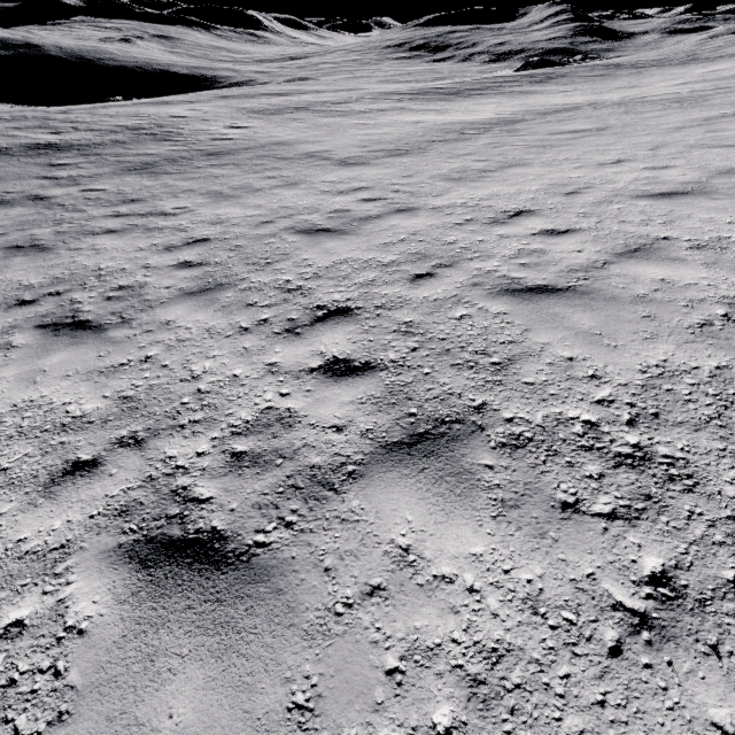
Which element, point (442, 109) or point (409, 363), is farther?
point (442, 109)

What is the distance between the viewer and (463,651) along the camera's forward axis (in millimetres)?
1758

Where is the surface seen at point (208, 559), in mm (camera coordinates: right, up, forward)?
(-970, -1173, 2240)

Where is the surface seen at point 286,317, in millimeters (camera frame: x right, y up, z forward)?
(-982, 606, 4457)

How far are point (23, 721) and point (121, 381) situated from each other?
2.73m

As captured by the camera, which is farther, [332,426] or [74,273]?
[74,273]

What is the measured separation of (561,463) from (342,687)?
182 centimetres

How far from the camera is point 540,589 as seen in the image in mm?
1925

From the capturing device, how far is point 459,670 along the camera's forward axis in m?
1.71

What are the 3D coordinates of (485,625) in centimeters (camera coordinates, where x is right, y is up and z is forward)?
(59, -128, 183)

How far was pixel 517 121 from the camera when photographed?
619 inches

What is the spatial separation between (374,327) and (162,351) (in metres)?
2.43

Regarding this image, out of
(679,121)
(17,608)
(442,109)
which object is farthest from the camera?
(442,109)

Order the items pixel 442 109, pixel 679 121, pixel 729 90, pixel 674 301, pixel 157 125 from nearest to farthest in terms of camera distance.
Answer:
1. pixel 674 301
2. pixel 679 121
3. pixel 729 90
4. pixel 157 125
5. pixel 442 109

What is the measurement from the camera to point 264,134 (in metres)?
16.7

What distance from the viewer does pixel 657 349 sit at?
3.21 m

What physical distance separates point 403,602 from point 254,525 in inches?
41.2

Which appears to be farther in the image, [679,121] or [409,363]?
[679,121]

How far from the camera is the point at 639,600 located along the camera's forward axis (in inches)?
72.4

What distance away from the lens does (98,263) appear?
643 centimetres

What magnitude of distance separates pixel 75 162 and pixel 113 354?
1391 cm

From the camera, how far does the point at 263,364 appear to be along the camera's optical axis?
12.4 ft

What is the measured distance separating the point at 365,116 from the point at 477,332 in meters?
21.4
